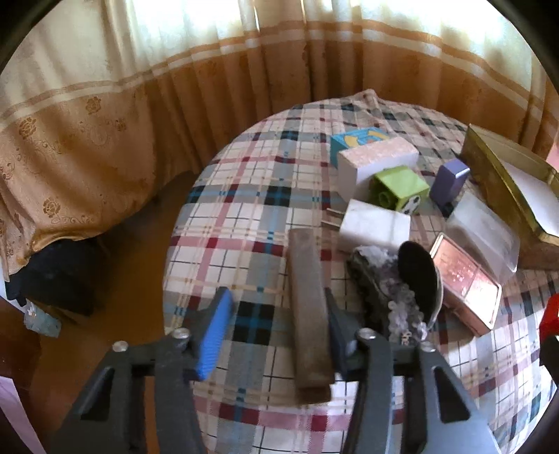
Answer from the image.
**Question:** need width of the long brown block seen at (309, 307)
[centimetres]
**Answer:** 1.8 cm

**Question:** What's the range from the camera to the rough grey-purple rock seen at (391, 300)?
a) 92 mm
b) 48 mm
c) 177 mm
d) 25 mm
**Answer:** a

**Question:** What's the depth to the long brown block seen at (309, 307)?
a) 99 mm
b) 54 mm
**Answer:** a

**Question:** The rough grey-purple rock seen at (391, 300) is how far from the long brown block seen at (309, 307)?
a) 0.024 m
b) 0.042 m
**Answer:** b

